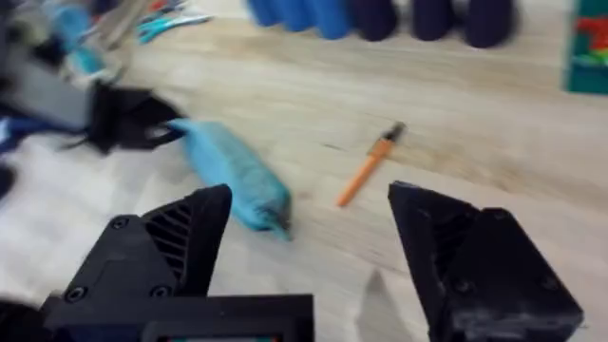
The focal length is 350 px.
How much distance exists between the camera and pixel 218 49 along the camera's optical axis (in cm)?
69.4

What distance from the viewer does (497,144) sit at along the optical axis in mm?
430

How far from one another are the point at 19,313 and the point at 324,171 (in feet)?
1.38

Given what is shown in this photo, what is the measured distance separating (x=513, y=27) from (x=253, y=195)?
417 millimetres

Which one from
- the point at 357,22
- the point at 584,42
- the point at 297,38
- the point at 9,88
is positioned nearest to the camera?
the point at 9,88

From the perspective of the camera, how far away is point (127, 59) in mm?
794

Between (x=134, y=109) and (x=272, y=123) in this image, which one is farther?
(x=272, y=123)

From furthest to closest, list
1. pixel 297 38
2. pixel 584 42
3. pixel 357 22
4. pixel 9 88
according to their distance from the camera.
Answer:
pixel 297 38 > pixel 357 22 > pixel 584 42 > pixel 9 88

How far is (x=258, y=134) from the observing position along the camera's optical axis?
1.866ft

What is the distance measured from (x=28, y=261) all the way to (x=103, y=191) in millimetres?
183

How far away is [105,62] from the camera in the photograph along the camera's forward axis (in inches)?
30.32

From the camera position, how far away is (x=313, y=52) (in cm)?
60.2

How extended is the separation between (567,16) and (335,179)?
381mm

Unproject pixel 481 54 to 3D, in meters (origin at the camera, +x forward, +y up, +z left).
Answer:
(0.488, 0.157, -0.243)

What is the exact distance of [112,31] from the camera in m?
0.84

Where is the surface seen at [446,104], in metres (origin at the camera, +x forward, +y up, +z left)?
(0.476, 0.085, -0.189)

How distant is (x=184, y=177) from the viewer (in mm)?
588

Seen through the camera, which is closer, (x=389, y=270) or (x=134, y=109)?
(x=389, y=270)

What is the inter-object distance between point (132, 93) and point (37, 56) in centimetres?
11.3

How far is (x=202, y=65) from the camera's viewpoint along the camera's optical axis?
2.269 feet

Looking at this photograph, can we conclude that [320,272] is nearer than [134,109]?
Yes

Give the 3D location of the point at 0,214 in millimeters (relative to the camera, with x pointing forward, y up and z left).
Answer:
(723, -101, 641)

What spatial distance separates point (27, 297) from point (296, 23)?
2.197 ft
